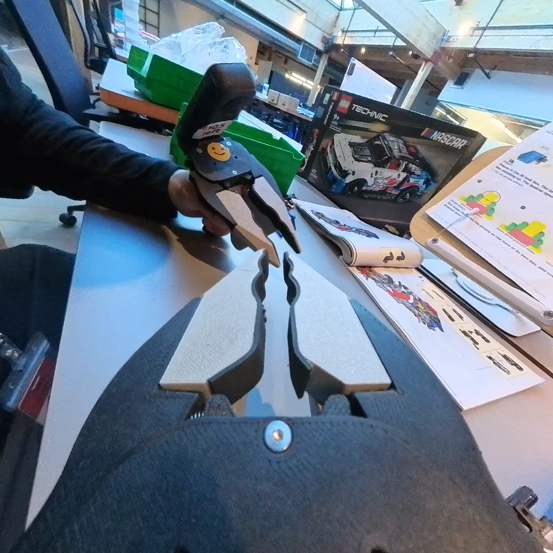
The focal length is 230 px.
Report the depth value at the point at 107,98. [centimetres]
58.2 centimetres.
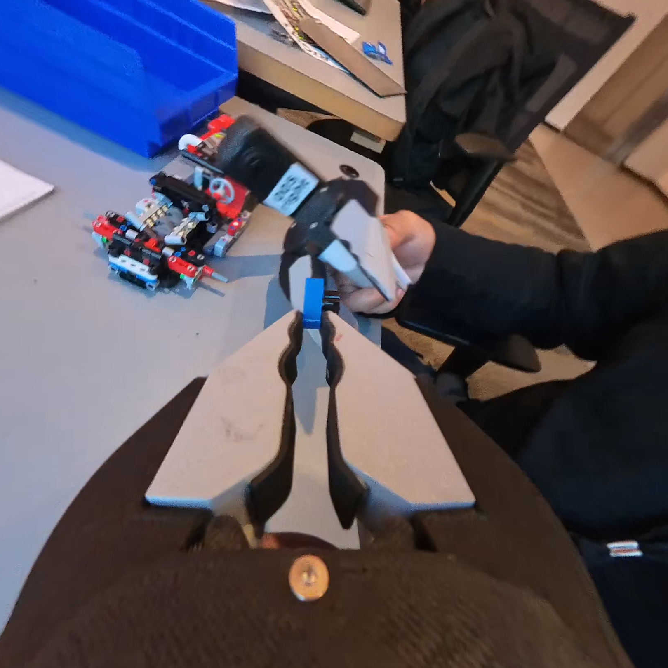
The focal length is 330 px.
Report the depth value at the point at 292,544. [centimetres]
20.8 centimetres.
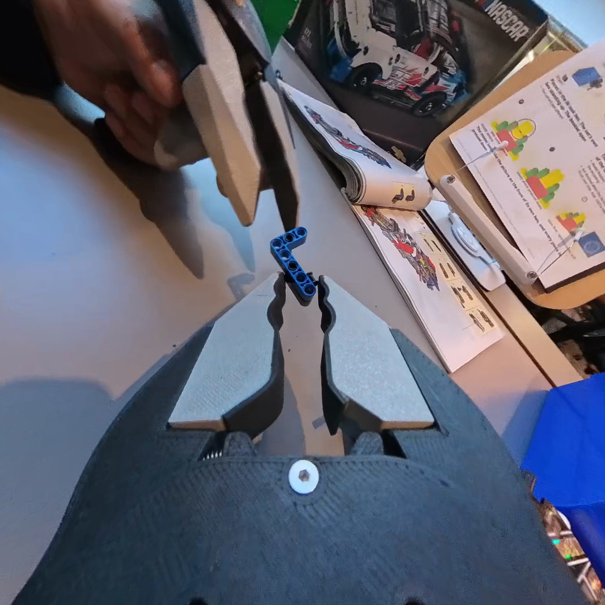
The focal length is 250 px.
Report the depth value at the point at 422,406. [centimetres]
6.8 centimetres.
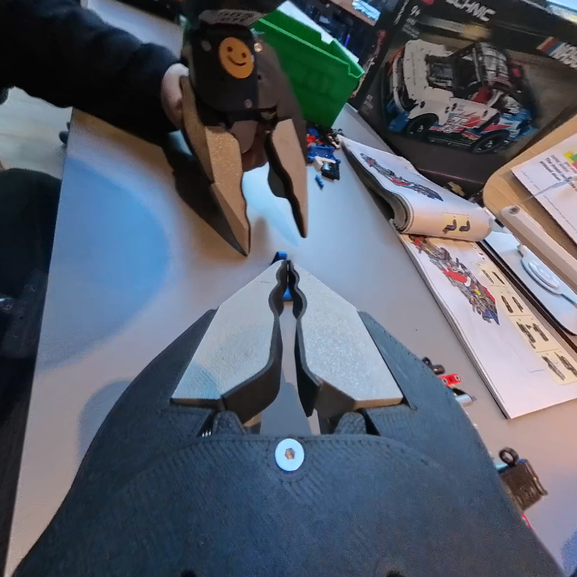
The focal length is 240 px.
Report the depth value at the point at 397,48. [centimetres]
54.2 centimetres.
